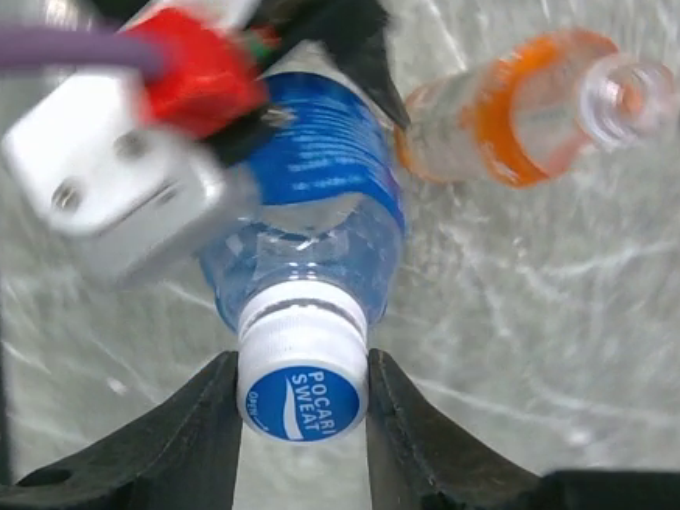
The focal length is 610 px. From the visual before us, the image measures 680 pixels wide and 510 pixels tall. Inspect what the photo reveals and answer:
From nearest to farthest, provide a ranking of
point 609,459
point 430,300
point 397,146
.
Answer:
point 397,146 → point 430,300 → point 609,459

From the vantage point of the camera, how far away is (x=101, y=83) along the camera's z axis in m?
0.129

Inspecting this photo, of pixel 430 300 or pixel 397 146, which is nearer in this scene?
pixel 397 146

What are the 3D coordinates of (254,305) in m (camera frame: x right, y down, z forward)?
(-0.020, 0.012, 0.143)

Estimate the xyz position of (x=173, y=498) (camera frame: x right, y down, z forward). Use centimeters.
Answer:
(-2.3, 3.3, 8.0)

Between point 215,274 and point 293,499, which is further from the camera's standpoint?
point 293,499

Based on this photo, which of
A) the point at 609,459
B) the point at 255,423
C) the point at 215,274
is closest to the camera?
the point at 255,423

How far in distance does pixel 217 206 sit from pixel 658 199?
0.430 metres

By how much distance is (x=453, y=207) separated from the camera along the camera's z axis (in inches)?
17.33

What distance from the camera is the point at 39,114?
13.6 centimetres

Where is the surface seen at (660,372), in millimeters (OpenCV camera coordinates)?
(261, 96, 497)

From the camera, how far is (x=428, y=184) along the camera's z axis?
1.425 ft

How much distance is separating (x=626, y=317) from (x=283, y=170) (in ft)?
1.325

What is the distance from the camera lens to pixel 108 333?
1.353 ft

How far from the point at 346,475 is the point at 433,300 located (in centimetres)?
15.0

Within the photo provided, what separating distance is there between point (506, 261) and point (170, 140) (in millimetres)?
365

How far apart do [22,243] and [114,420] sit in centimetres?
13.7

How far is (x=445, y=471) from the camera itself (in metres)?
0.075

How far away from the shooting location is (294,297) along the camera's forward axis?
5.51 inches

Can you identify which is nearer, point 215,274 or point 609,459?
point 215,274

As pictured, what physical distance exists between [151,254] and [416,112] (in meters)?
0.263

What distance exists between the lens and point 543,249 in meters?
0.459

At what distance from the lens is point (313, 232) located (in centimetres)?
16.1
